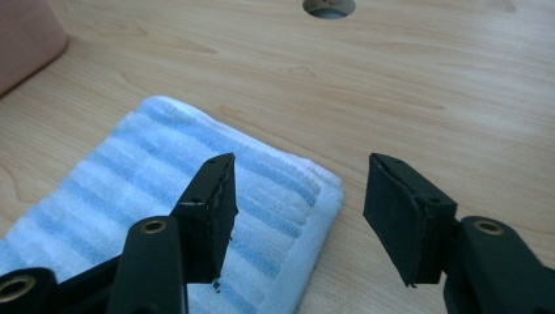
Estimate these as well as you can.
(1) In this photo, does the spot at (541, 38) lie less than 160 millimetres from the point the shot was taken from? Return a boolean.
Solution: False
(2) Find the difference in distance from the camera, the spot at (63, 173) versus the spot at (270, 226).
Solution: Just about 43 millimetres.
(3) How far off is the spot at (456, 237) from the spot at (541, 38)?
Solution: roughly 259 millimetres
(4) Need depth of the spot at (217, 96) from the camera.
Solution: I'd estimate 201 millimetres.
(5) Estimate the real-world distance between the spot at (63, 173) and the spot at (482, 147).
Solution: roughly 254 millimetres
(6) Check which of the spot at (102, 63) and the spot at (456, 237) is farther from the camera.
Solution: That would be the spot at (102, 63).
